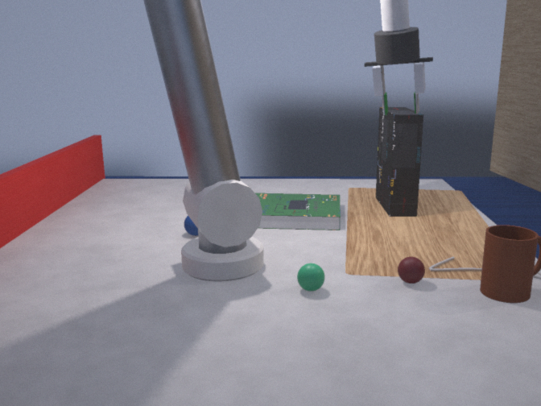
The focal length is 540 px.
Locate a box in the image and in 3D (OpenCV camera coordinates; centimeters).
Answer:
(398,161), at (26.0, -8.4, 109.0)

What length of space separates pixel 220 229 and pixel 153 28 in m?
0.291

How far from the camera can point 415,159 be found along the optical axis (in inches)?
42.88

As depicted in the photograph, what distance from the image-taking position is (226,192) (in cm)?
79.0

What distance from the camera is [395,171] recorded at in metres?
1.096

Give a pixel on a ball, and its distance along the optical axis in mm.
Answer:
[410, 270], 775 mm

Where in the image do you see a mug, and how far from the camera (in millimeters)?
(510,263), 714 millimeters

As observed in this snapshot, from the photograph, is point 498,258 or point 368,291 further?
point 368,291

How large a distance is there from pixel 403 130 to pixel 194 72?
0.493 m

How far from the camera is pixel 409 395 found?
536mm

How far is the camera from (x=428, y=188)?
1.359 m

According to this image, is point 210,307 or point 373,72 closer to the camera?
point 210,307

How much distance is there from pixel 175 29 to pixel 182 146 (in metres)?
0.163

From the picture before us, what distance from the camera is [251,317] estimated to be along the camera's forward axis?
2.308 ft

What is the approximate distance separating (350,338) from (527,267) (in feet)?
0.891

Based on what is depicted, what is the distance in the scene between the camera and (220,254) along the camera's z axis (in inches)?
32.49

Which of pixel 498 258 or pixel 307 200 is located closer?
pixel 498 258

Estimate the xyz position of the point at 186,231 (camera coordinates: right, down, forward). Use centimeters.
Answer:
(-15.9, 5.4, 104.6)

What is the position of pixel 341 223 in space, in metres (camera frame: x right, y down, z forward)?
(0.142, 0.041, 1.083)

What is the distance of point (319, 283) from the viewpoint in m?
0.760
